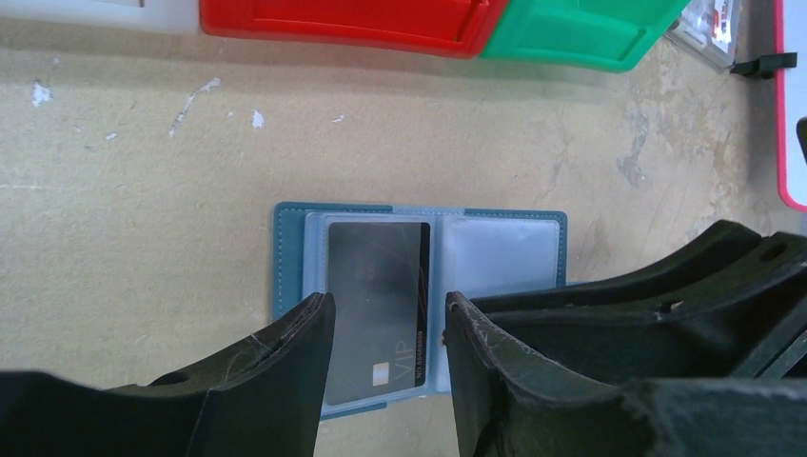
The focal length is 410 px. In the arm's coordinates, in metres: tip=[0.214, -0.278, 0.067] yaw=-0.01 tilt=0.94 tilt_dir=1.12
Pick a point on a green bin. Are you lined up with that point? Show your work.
Green bin: pixel (580, 33)
Spot straight below the gripper: (341, 285)
Error right in the image ≈ 0.117 m
Error up in the image ≈ 0.128 m
Image right, in the arm's axes = (cos(yaw), sin(yaw)) = (cos(-0.01), sin(-0.01)) = (1.000, -0.010)
Image up, in the arm's axes = (-sin(yaw), cos(yaw)) = (0.010, 1.000)
Move = error right × image right + error up × image up = 0.117 × (1.000, -0.010) + 0.128 × (0.010, 1.000) = (0.118, 0.127) m
Goal = tip + move = (0.214, -0.278) + (0.118, 0.127) = (0.332, -0.151) m
Length of the move = √(0.118² + 0.127²) = 0.173 m
Lined up (within 0.02 m)? 0.173 ≥ 0.02, so no
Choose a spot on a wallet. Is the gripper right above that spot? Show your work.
Wallet: pixel (289, 257)
Spot straight below the gripper: (341, 285)
Error right in the image ≈ -0.022 m
Error up in the image ≈ 0.013 m
Image right, in the arm's axes = (cos(yaw), sin(yaw)) = (cos(-0.01), sin(-0.01)) = (1.000, -0.010)
Image up, in the arm's axes = (-sin(yaw), cos(yaw)) = (0.010, 1.000)
Move = error right × image right + error up × image up = -0.022 × (1.000, -0.010) + 0.013 × (0.010, 1.000) = (-0.022, 0.013) m
Goal = tip + move = (0.214, -0.278) + (-0.022, 0.013) = (0.192, -0.265) m
Length of the move = √((-0.022)² + 0.013²) = 0.026 m
Lined up (within 0.02 m)? 0.026 ≥ 0.02, so no
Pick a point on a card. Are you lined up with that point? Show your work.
Card: pixel (376, 295)
Spot straight below the gripper: (341, 285)
Error right in the image ≈ 0.017 m
Error up in the image ≈ -0.006 m
Image right, in the arm's axes = (cos(yaw), sin(yaw)) = (cos(-0.01), sin(-0.01)) = (1.000, -0.010)
Image up, in the arm's axes = (-sin(yaw), cos(yaw)) = (0.010, 1.000)
Move = error right × image right + error up × image up = 0.017 × (1.000, -0.010) + (-0.006) × (0.010, 1.000) = (0.017, -0.006) m
Goal = tip + move = (0.214, -0.278) + (0.017, -0.006) = (0.231, -0.284) m
Length of the move = √(0.017² + (-0.006)²) = 0.018 m
Lined up (within 0.02 m)? 0.018 < 0.02, so yes
